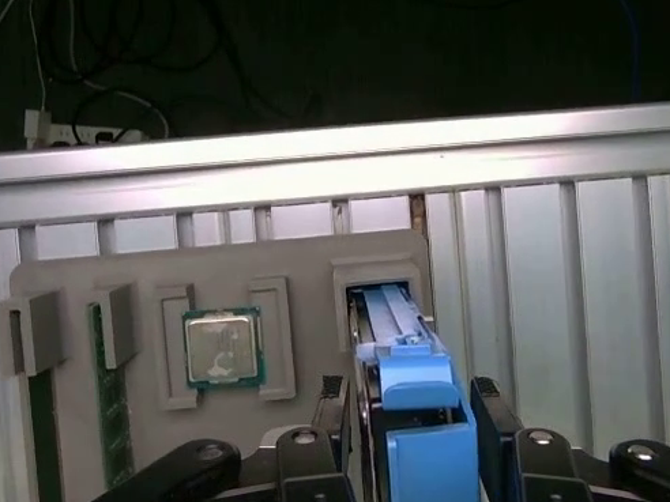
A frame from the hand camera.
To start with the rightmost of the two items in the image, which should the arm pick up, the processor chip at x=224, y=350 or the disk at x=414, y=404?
The disk.
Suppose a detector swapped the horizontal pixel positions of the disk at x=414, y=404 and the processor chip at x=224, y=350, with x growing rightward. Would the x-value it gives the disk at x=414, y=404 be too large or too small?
Too small.
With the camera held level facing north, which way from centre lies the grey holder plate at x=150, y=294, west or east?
West.
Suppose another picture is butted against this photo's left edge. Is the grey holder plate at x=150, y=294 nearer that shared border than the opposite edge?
Yes.
